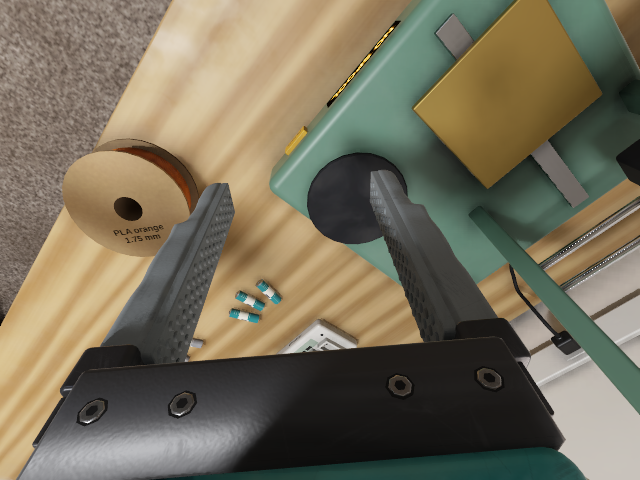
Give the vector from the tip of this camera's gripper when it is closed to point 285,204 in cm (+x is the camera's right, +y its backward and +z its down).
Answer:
(-3.7, -28.3, -2.4)

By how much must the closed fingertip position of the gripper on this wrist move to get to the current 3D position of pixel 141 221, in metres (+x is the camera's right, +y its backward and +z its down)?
(-0.207, -0.236, 0.002)

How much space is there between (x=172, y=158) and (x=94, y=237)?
13.8 centimetres

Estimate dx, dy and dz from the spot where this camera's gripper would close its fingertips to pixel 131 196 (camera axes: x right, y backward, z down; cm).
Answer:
(-20.8, -21.7, -2.6)

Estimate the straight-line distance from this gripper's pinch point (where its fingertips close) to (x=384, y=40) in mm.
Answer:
229

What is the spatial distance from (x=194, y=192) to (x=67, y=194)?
13.6 cm

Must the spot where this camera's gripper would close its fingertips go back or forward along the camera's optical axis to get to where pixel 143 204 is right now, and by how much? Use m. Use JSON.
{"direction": "forward", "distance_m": 0.223}

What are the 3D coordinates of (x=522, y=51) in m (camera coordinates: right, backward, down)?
(0.179, -0.293, -0.166)

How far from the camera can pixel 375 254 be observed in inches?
16.86

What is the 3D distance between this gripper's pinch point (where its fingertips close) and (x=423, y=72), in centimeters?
22.6

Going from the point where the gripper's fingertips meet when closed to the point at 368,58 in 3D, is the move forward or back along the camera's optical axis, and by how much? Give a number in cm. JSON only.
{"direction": "forward", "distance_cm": 15.5}

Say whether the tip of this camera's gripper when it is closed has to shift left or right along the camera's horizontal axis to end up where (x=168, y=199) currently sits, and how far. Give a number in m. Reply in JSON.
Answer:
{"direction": "left", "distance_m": 0.167}

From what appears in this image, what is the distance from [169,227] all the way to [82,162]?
11.1cm

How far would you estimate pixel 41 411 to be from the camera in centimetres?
68.2

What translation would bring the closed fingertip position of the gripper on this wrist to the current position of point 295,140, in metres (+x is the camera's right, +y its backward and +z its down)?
(-0.017, -0.195, -0.084)

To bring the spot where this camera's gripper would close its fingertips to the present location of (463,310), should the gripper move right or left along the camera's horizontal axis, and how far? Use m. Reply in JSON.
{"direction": "right", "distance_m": 0.045}

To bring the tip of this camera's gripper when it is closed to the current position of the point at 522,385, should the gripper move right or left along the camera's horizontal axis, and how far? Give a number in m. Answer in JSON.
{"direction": "right", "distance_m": 0.043}

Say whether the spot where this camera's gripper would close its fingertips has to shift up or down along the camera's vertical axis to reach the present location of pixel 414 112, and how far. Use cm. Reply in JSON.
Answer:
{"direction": "up", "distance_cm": 10.4}

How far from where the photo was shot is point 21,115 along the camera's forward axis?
3.518 feet

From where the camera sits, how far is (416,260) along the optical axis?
0.101 meters
